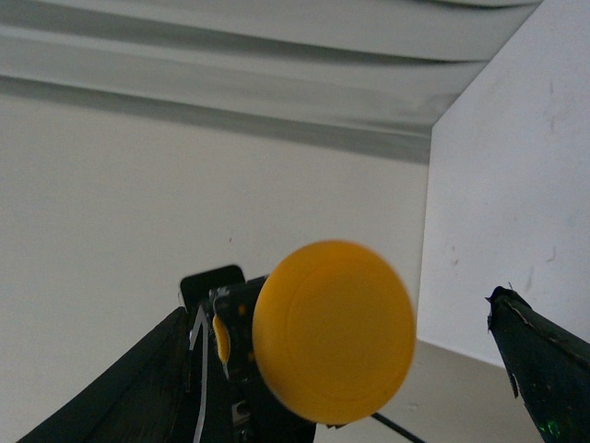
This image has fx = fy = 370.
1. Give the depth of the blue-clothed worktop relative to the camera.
I can't tell, because I don't see any blue-clothed worktop.
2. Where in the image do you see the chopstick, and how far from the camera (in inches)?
I'd need a view that shows the chopstick, and this one doesn't.
3. For this image, determine the depth of the surface at (343,232).
about 32.0 inches
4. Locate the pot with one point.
I can't find the pot in this picture.
